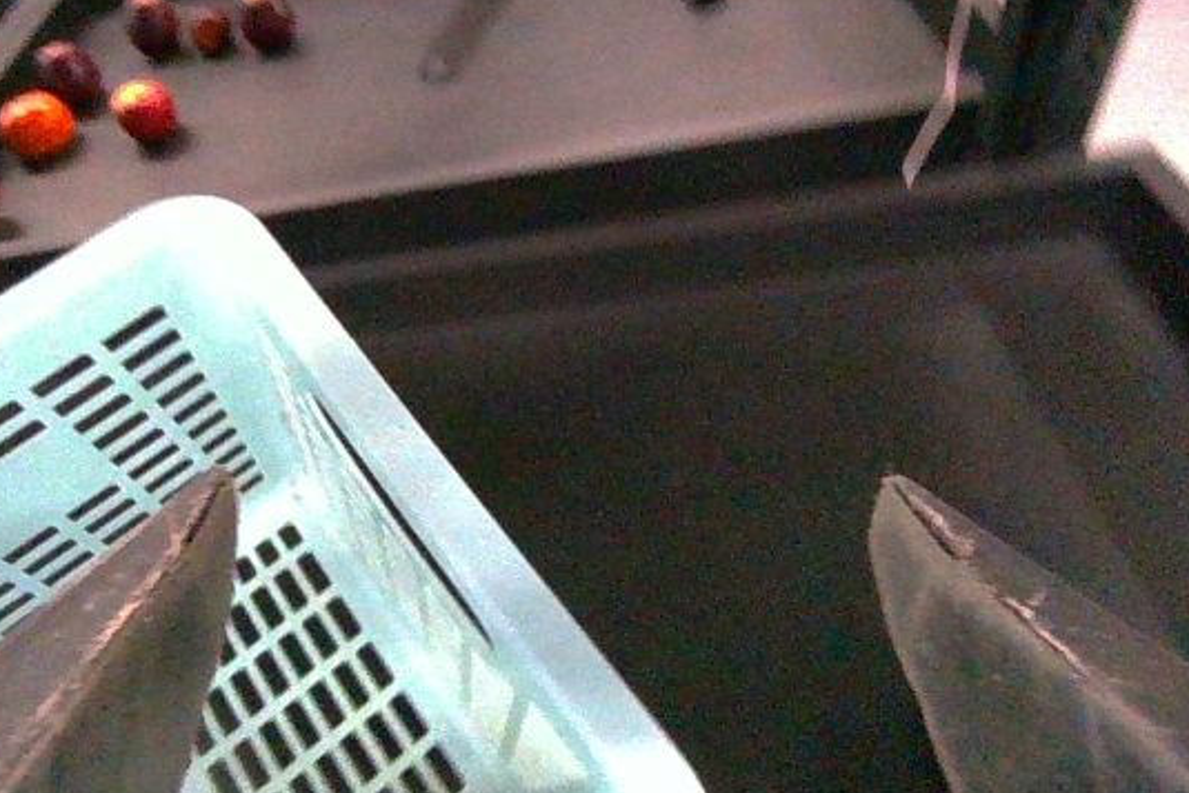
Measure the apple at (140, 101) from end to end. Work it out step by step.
Actual size ≈ 8.3 cm
Edges: (130, 80), (160, 140)
Apparent size = sqrt((160 - 130)^2 + (140 - 80)^2) = 67 px
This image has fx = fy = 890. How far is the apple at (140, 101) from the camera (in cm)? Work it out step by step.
Depth = focal length * actual size / apparent size = 890 * 8.3 / 67 = 110.3 cm
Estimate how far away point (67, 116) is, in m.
1.139
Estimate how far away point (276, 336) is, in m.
0.310
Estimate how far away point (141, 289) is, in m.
0.328
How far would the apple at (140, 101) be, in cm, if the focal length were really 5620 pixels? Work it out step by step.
Depth = focal length * actual size / apparent size = 5620 * 8.3 / 67 = 696.2 cm
